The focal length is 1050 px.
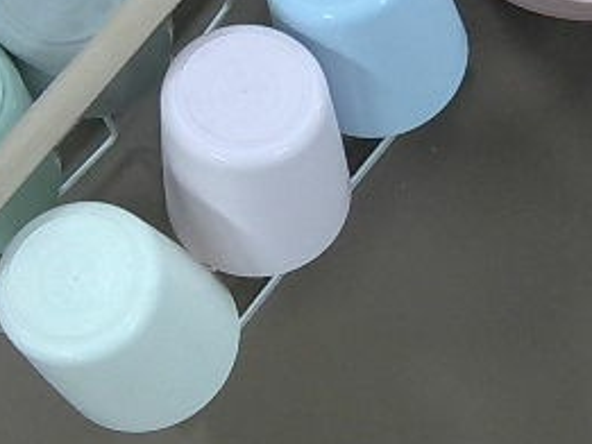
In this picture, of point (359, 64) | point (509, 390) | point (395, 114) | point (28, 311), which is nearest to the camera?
point (28, 311)

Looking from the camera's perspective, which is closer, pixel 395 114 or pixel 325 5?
pixel 325 5

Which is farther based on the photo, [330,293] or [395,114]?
[330,293]

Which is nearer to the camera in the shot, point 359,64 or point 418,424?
point 359,64

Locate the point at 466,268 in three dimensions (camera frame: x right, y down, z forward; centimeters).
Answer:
(8.1, 2.2, 49.9)

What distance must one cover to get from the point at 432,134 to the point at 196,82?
18.7cm

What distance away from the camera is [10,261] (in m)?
0.346

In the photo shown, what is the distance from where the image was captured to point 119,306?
338mm

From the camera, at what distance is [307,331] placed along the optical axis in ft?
1.638

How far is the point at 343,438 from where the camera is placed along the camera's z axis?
48.8 centimetres

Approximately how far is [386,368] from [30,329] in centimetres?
20.3

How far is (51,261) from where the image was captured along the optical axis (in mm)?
343

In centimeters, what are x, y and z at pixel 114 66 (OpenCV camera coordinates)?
(-5.8, -5.0, 34.7)

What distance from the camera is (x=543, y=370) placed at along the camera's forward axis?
1.597ft

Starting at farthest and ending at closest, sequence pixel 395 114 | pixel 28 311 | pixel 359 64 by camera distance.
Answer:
pixel 395 114 > pixel 359 64 > pixel 28 311

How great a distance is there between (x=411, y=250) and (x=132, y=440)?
158 millimetres

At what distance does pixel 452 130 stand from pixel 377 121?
0.362ft

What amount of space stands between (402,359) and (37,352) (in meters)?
0.205

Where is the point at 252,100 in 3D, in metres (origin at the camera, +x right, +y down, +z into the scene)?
(-0.014, -0.040, 0.352)

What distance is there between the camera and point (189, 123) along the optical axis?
0.350m

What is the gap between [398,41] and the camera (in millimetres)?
373

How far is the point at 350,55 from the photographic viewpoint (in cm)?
37.3

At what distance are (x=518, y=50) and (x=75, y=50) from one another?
239 millimetres
